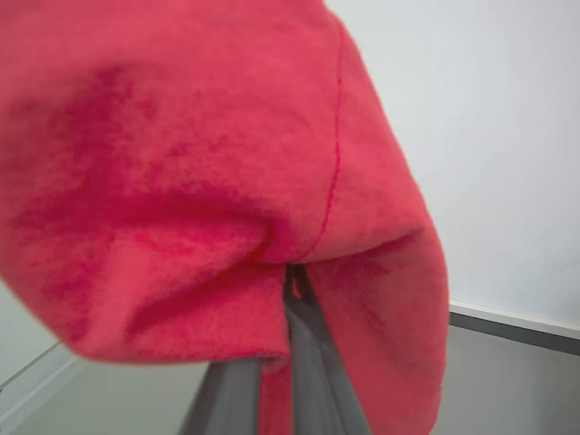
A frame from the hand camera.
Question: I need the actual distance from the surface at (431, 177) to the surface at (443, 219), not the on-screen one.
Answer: Approximately 90 mm.

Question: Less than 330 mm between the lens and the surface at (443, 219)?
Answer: No.

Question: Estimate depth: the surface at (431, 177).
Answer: Approximately 570 mm.

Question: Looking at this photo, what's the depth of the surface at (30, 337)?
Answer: Approximately 589 mm.

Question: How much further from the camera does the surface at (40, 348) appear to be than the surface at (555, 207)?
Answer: Approximately 115 mm.

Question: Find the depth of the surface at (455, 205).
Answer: Approximately 572 mm.

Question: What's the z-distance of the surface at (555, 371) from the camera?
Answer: Approximately 512 mm.

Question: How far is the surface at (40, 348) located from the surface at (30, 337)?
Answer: Approximately 36 mm.

